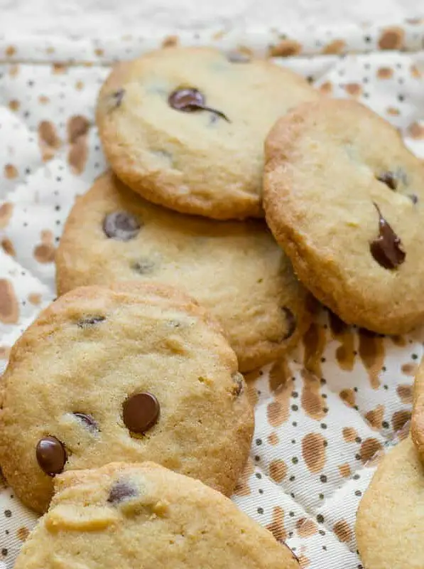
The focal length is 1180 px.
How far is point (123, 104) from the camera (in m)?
0.320
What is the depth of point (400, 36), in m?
0.364
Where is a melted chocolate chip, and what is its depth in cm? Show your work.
Pixel: (386, 245)
Opposite edges: (376, 203), (392, 268)
Size in pixels = sqrt((392 - 376)^2 + (268 - 203)^2) = 67 px
Physical size: about 1.7 cm
Distance = focal length * physical size / size in pixels = 1180 * 1.7 / 67 = 29.9 cm
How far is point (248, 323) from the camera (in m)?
0.300
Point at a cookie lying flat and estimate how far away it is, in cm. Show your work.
Pixel: (188, 266)
Opposite edges: (71, 215), (307, 317)
Size in pixels = sqrt((307 - 71)^2 + (317 - 215)^2) = 257 px
Physical size: about 6.7 cm
Distance = focal length * physical size / size in pixels = 1180 * 6.7 / 257 = 30.8 cm
